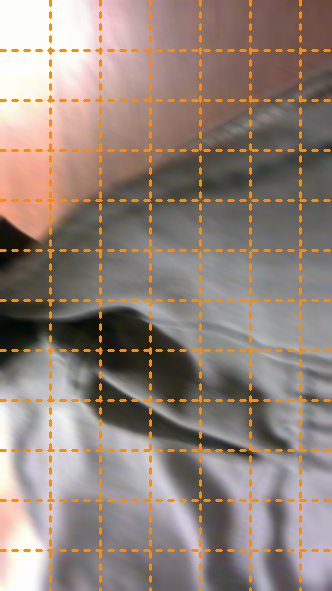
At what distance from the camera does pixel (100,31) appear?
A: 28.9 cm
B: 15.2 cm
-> B
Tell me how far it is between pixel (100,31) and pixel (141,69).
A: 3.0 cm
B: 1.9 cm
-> A
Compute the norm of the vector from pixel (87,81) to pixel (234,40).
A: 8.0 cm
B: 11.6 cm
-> A
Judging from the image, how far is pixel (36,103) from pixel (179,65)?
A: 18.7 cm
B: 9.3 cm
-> B
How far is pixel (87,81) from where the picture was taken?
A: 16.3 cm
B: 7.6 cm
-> A
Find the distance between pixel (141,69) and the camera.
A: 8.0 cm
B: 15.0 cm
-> B
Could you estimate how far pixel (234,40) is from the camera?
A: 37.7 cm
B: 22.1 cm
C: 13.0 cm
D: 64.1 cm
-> C
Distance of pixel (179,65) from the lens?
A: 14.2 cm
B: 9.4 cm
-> A
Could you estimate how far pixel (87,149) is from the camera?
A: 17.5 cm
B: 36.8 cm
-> A
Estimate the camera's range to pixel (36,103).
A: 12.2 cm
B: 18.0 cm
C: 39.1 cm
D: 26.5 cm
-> B
